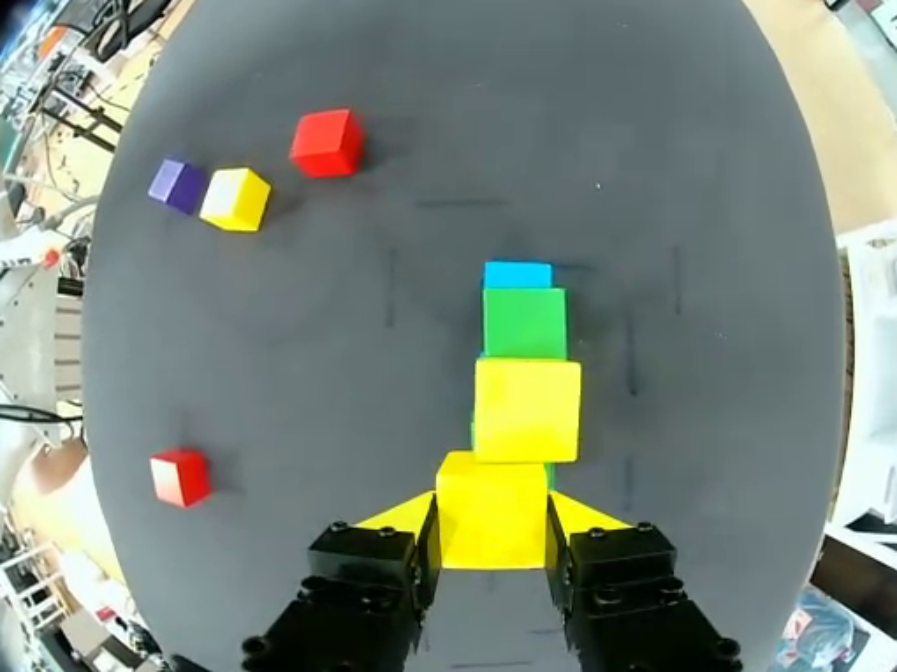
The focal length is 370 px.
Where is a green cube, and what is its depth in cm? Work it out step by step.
Location: (523, 321)
Opposite edges: (484, 323), (565, 323)
Span in the image = 565 - 484 = 81 px
True span ~ 3.0 cm
Distance from the camera = focal length * true span / span in the image = 370 * 3.0 / 81 = 13.7 cm
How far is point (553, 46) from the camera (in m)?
0.188
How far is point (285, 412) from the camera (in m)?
0.186
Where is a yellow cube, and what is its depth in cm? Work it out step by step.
Location: (526, 400)
Opposite edges: (475, 409), (579, 409)
Span in the image = 579 - 475 = 104 px
True span ~ 3.0 cm
Distance from the camera = focal length * true span / span in the image = 370 * 3.0 / 104 = 10.7 cm
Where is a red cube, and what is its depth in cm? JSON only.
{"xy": [328, 146], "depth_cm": 15.5}
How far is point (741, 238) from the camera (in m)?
0.201
